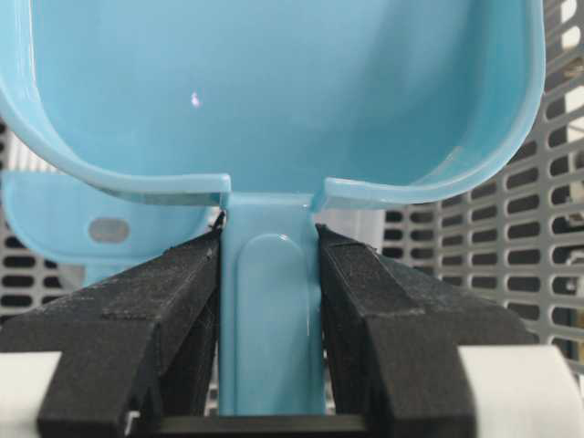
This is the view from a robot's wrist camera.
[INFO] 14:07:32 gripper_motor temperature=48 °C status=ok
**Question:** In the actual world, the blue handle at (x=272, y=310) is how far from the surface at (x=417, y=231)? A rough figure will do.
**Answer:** approximately 0.32 metres

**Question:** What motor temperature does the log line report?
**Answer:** 48 °C

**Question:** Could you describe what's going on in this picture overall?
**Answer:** A black gripper with white parts is holding a light blue, scoop-like item by its narrow end. Below it is a grey container with slotted sides, and another blue item lies off to the left.

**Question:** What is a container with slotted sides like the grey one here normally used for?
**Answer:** Holding or storing things

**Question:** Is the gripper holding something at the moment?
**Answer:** Yes, it has a blue item between its fingers.

